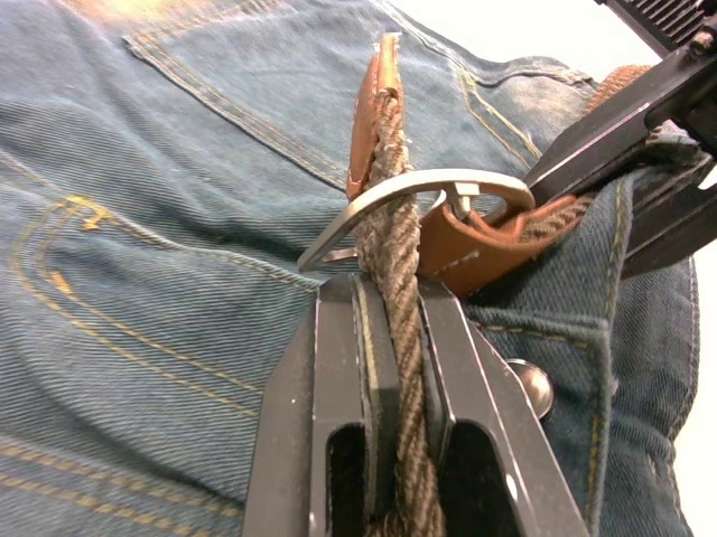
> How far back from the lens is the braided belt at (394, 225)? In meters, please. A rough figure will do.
approximately 0.08 meters
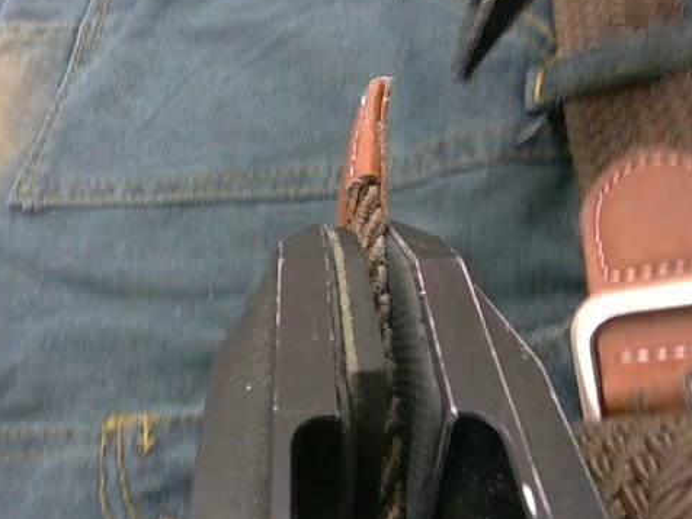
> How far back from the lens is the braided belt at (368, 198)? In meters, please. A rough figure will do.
approximately 0.09 meters
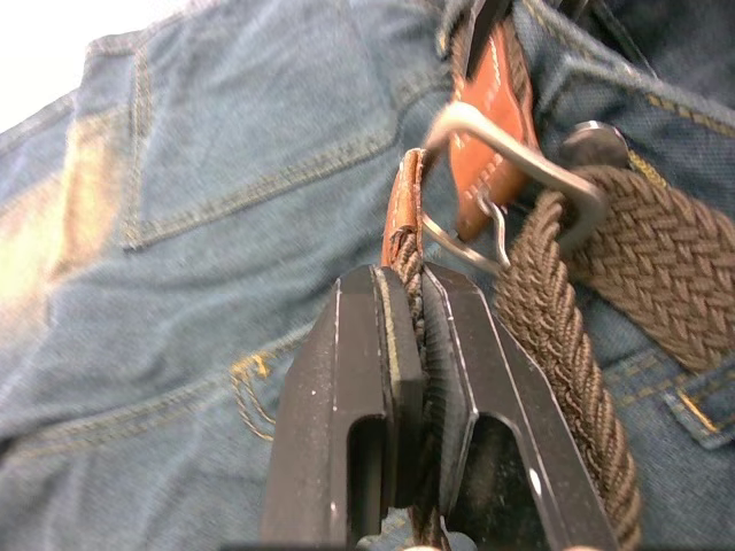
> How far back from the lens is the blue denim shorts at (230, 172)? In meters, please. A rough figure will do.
approximately 0.22 meters
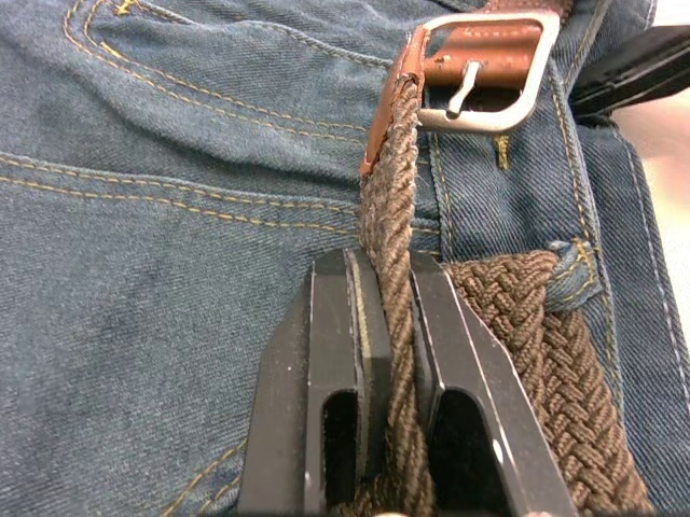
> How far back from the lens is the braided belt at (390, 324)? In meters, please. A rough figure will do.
approximately 0.07 meters
